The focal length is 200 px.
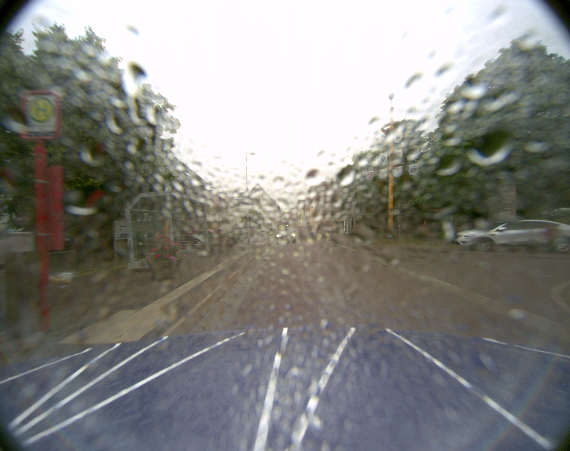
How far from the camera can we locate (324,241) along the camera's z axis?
1967cm

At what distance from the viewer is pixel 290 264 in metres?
8.18

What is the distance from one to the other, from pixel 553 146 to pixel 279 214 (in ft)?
129

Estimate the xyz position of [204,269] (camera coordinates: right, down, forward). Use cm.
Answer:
(-280, 141, 684)

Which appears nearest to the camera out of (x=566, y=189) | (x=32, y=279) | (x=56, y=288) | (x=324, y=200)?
(x=32, y=279)

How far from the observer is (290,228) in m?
22.3

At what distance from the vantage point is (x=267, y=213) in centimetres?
3979

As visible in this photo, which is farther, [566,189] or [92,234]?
[566,189]

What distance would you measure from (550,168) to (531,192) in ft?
28.6

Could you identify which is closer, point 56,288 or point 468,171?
point 56,288

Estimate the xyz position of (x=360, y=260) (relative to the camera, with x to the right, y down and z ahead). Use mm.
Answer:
(3321, 1457, 8984)

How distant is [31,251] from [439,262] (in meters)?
11.3

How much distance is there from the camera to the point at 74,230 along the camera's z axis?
10.5 meters

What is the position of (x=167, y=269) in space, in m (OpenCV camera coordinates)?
(-2.95, 1.04, 4.97)

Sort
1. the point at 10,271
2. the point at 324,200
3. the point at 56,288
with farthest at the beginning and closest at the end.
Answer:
the point at 324,200 → the point at 56,288 → the point at 10,271

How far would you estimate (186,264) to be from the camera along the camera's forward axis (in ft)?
26.3

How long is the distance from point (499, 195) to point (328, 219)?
24073 mm

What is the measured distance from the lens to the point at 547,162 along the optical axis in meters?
12.6

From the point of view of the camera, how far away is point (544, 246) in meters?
9.31

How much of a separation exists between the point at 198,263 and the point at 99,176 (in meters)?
4.61

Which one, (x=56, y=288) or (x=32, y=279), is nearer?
(x=32, y=279)

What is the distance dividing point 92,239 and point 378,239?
20555 millimetres

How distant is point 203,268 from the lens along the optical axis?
22.6 ft
